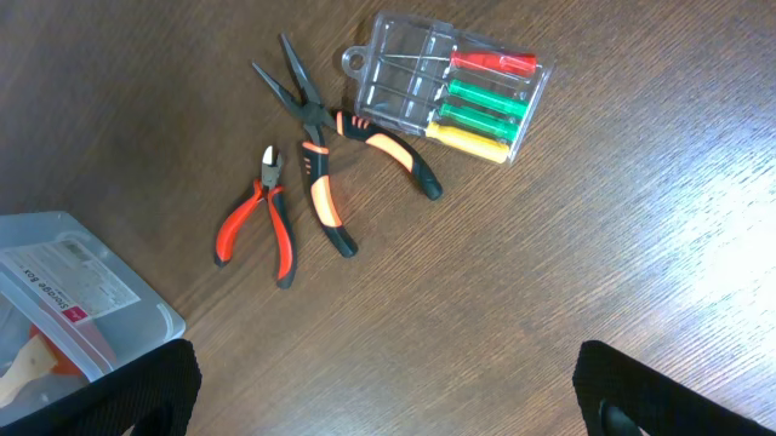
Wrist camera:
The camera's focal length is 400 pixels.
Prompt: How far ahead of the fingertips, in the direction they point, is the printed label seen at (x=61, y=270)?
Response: 7.3 in

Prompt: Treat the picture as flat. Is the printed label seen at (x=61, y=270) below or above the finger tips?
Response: above

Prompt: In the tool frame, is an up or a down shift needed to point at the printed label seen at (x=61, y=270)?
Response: down

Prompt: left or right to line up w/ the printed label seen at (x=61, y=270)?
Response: left

